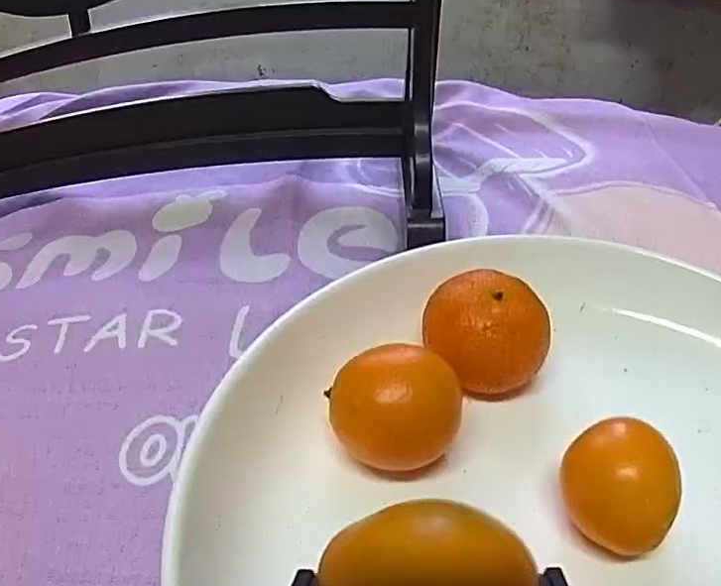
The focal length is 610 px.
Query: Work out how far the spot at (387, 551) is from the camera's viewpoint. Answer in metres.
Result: 0.094 metres from the camera.
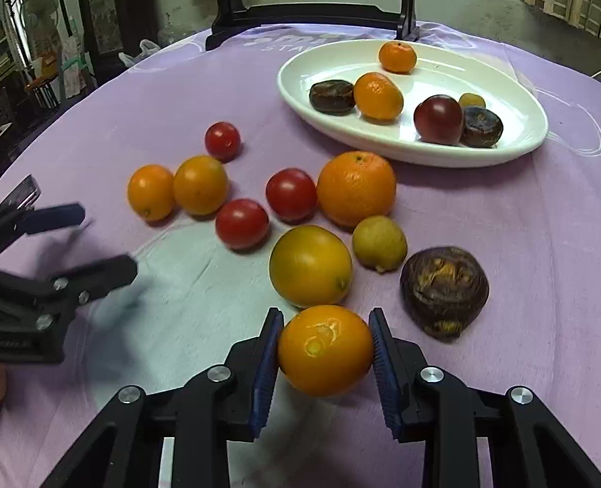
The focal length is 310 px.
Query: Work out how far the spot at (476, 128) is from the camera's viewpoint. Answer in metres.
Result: 0.195 metres from the camera.
